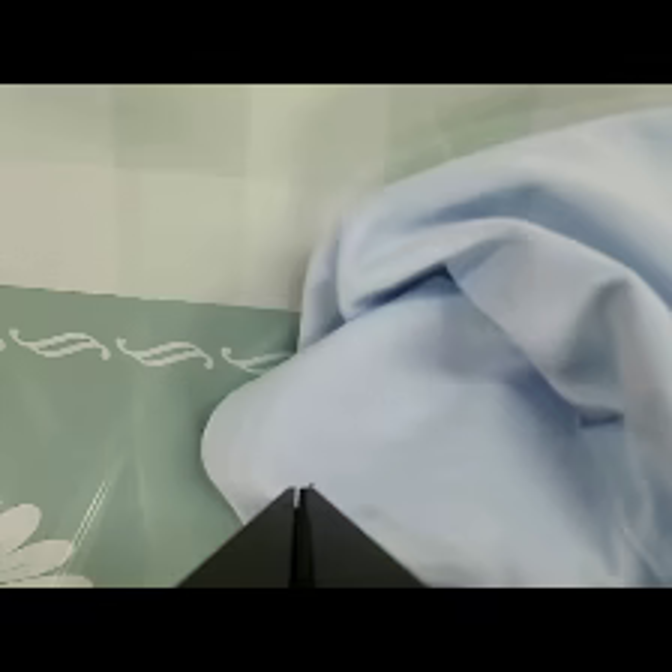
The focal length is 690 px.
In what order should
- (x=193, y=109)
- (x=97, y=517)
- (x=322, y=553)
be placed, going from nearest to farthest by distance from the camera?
(x=322, y=553), (x=193, y=109), (x=97, y=517)

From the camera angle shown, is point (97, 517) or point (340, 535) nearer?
point (340, 535)

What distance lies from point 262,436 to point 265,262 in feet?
0.216

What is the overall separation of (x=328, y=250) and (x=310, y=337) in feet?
0.113

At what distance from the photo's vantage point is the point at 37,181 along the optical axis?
22.2 centimetres

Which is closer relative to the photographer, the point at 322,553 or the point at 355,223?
the point at 322,553

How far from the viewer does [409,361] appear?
254 millimetres

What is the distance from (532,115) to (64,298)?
16.6 centimetres

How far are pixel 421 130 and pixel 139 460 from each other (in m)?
0.163

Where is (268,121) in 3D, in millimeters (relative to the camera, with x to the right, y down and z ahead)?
(-7, -77, 211)

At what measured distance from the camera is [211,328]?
0.815 ft

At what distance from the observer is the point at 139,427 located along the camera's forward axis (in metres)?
0.269

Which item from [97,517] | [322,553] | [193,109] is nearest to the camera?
[322,553]

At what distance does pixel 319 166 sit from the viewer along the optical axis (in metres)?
0.217

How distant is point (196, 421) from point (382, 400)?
0.238ft

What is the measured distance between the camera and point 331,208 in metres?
0.224

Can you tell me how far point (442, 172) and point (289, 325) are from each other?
74mm

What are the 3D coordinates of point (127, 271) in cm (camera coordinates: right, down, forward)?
(-5.7, -3.5, 23.7)

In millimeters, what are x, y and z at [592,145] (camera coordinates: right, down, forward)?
(94, -71, 215)

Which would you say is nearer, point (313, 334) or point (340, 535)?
point (340, 535)

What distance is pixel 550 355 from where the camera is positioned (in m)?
0.249

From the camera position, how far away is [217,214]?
0.741 ft

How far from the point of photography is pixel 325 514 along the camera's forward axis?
173 millimetres
